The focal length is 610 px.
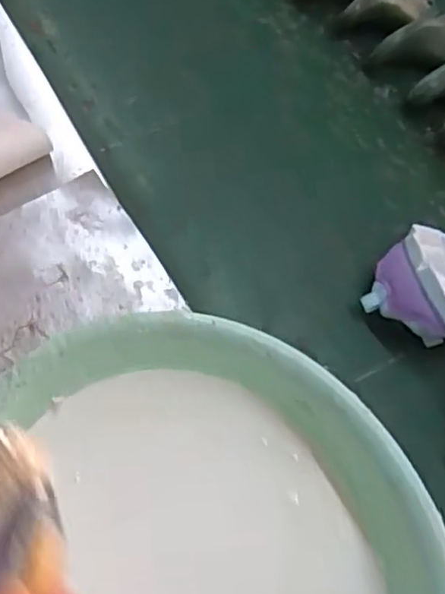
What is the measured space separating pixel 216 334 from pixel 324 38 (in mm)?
462

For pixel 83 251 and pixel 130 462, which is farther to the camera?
pixel 83 251

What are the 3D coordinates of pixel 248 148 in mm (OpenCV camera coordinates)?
(28, -156, 640)

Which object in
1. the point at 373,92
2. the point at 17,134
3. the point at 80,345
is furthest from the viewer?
the point at 373,92

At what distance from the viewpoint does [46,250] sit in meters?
0.561

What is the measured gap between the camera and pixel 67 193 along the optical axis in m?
0.579

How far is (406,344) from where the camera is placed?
0.605 m

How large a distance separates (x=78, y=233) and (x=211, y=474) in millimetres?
237

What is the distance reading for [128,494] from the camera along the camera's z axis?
1.477 ft

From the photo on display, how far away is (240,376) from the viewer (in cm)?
47.0

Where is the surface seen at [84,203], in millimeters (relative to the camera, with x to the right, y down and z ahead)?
(-133, -89, 579)

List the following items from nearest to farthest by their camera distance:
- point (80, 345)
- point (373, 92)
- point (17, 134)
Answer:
point (80, 345) → point (17, 134) → point (373, 92)

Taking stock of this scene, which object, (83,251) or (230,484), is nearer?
(230,484)

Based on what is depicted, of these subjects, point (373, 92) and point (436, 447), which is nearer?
point (436, 447)

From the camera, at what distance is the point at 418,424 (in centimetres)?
59.2

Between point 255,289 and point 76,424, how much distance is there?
253 mm

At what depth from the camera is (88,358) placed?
43.9 cm

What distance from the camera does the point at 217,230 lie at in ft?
2.134

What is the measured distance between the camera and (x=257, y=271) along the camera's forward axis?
0.643 m

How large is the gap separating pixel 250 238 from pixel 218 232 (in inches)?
1.30

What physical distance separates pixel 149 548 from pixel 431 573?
0.539ft

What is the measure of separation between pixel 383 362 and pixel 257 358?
193 mm

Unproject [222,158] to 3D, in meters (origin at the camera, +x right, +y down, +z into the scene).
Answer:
(0.000, -0.146, 0.641)
